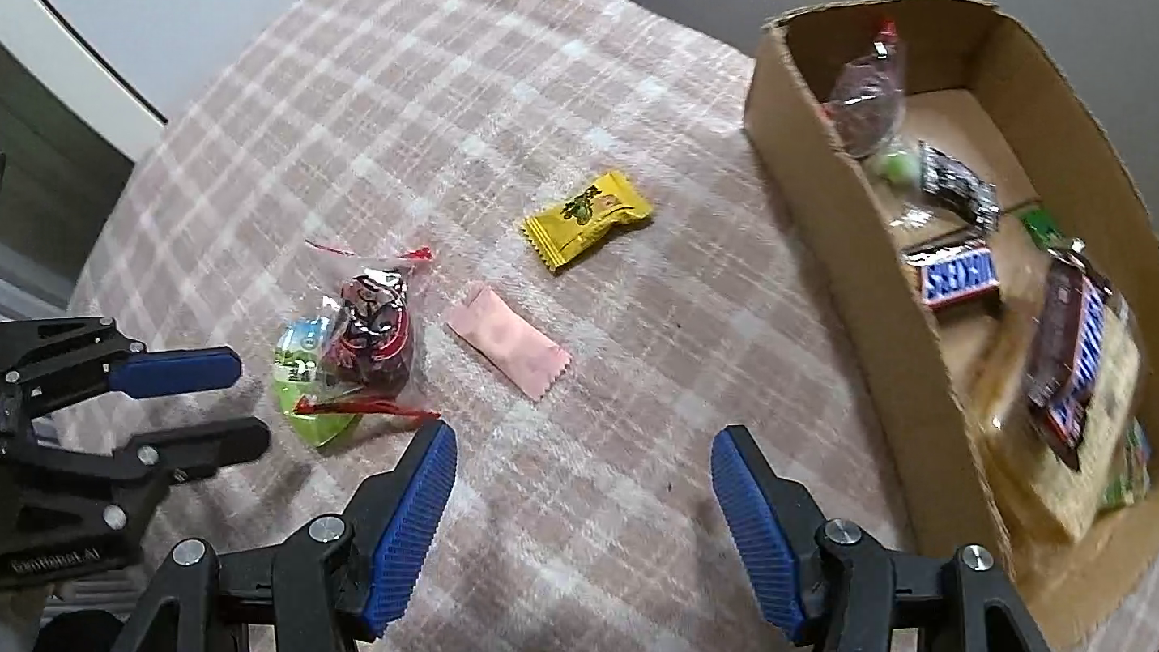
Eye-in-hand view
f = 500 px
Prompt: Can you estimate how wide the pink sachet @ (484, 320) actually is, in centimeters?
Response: 2.0 centimeters

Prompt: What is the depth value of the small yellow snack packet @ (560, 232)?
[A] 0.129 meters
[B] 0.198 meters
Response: [B] 0.198 meters

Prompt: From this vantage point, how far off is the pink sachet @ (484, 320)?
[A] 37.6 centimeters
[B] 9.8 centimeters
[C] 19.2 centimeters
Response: [C] 19.2 centimeters

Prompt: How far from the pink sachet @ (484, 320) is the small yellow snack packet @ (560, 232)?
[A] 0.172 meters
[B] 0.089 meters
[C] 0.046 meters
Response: [C] 0.046 meters

